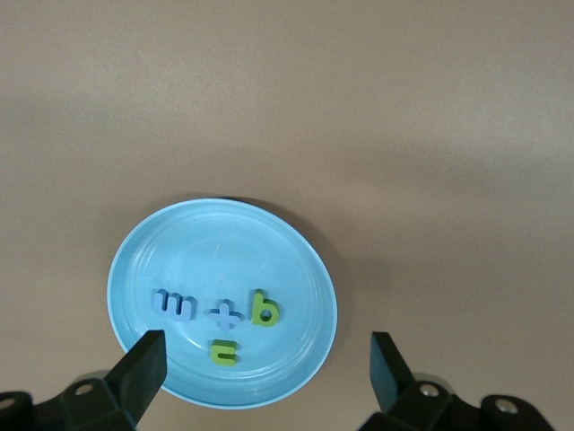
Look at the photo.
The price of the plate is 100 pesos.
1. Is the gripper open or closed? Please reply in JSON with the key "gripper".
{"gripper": "open"}
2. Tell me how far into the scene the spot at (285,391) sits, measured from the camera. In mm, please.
314 millimetres.
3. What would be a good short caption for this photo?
Toy letters on a blue plate
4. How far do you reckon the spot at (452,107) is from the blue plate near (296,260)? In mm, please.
175 millimetres.
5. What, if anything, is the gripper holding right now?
The gripper isn't holding anything.
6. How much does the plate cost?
The plate costs 100 pesos.
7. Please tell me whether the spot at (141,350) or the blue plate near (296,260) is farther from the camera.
The blue plate near (296,260).
